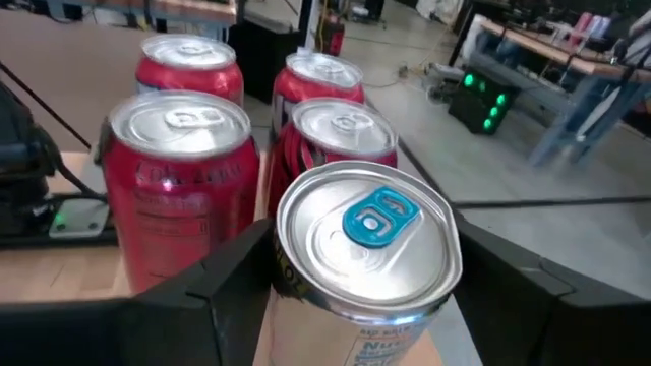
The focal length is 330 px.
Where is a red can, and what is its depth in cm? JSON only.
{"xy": [179, 153], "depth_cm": 12.0}
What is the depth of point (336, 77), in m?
0.226
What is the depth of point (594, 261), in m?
1.820
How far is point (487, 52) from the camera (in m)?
3.469
